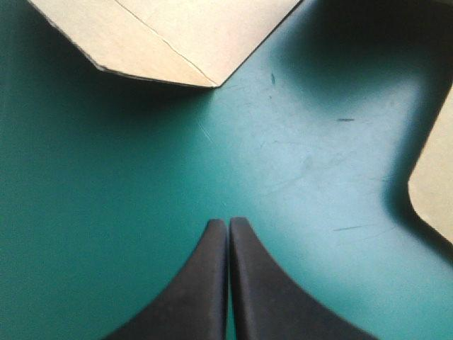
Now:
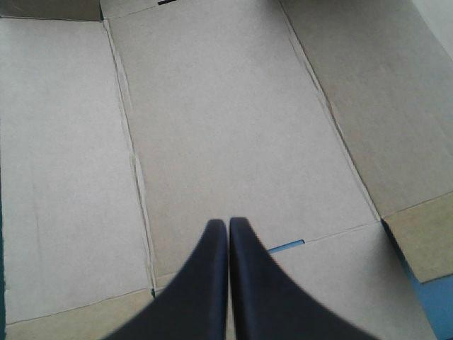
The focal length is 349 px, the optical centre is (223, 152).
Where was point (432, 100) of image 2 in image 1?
out of view
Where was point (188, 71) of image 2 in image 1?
out of view
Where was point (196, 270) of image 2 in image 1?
on the gripper
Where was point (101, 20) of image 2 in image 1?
out of view
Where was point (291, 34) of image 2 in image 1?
out of view
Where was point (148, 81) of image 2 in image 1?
out of view
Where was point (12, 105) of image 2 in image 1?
out of view
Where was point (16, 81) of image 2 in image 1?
out of view
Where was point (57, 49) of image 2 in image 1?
out of view
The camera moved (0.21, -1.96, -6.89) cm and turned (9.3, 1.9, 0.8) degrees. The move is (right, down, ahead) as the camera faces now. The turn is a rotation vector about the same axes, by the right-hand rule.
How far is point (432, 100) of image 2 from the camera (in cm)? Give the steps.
Same point in image 1: out of view, so can't triangulate
Estimated depth ≈ 29.0 cm
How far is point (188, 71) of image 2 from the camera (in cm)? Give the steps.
Same point in image 1: out of view, so can't triangulate
Estimated depth ≈ 32.9 cm
